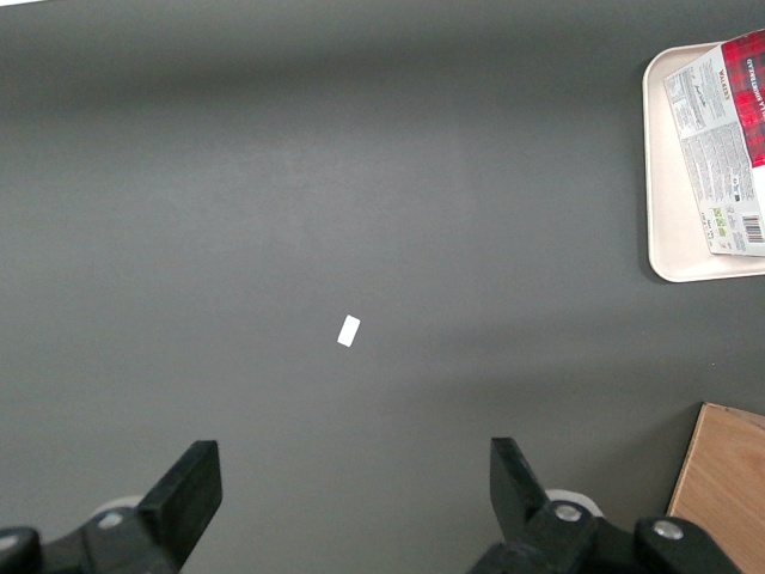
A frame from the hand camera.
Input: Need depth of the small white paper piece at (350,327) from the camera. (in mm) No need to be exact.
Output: 564
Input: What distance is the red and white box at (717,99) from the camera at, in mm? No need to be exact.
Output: 457
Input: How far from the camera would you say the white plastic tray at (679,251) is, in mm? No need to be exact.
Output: 540
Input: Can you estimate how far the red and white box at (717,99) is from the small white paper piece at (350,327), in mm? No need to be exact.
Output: 451
